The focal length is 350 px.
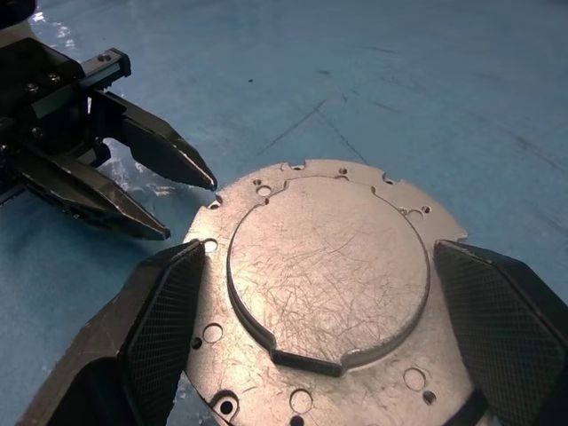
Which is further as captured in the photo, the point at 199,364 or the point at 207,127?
the point at 207,127

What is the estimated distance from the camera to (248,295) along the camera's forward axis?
89 mm

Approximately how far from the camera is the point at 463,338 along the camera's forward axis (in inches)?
3.26

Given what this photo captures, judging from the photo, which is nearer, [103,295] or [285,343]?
[285,343]

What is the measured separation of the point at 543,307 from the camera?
64mm

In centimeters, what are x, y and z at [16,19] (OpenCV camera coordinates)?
(-10.6, -7.8, 13.9)

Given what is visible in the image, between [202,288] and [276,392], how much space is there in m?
0.03

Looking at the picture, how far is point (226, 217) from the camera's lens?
11.2 centimetres

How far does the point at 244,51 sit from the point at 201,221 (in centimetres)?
25.2

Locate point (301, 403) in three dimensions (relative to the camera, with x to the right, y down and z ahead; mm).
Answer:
(5, 41, 77)

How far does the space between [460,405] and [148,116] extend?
16.3cm

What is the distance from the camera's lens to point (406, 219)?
104 mm

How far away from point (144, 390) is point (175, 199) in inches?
5.23

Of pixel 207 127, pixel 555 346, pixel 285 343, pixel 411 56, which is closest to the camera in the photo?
pixel 555 346

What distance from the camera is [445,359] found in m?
0.08

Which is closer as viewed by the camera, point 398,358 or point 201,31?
point 398,358

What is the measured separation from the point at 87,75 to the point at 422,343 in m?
0.17

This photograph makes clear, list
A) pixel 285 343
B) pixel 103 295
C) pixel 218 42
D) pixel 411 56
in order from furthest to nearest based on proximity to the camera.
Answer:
1. pixel 218 42
2. pixel 411 56
3. pixel 103 295
4. pixel 285 343

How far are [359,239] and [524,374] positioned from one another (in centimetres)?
4.7

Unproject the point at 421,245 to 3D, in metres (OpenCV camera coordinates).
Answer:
(0.039, 0.009, 0.098)

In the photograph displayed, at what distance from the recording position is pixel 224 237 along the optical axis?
108 mm

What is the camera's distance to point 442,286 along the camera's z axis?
9.4 centimetres

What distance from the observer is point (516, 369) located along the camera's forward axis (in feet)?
0.22
